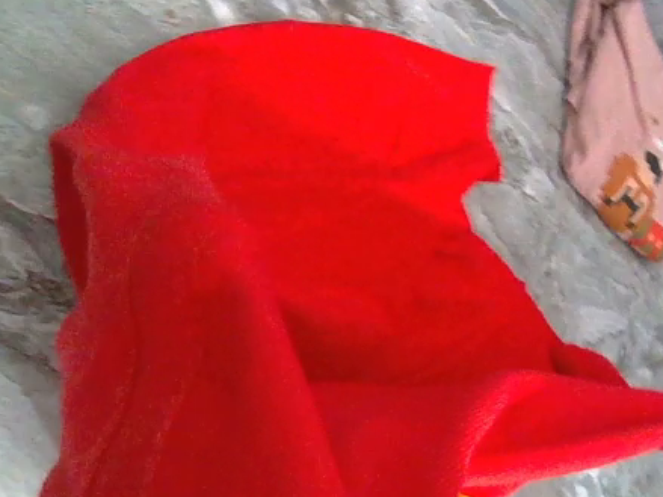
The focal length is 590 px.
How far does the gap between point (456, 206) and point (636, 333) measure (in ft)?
1.231

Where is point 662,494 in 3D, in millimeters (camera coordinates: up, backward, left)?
(-291, -672, -391)

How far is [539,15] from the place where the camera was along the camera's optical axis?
54.1 cm

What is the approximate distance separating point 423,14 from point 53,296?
0.314 meters

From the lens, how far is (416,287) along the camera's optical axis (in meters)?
0.353

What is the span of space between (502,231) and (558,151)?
13.0 centimetres

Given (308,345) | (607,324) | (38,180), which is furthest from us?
(607,324)

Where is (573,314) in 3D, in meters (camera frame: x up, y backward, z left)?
(-0.062, -0.545, -0.226)

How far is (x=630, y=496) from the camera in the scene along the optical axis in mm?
611

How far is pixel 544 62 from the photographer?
540 mm

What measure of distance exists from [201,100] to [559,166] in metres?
0.379

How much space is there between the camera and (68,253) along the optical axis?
0.239 m

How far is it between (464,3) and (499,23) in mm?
49

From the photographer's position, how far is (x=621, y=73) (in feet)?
1.837

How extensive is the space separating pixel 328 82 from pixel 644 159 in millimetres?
401

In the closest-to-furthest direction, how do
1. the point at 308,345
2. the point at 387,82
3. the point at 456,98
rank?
the point at 308,345
the point at 387,82
the point at 456,98

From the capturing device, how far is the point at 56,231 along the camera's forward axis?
24.4 cm

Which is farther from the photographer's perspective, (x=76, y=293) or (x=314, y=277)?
(x=314, y=277)

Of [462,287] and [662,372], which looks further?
[662,372]

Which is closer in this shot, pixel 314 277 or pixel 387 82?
pixel 314 277

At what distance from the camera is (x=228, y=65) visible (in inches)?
11.77

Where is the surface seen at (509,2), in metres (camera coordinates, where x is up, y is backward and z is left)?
(0.209, -0.506, -0.151)

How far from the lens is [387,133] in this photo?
0.364 m
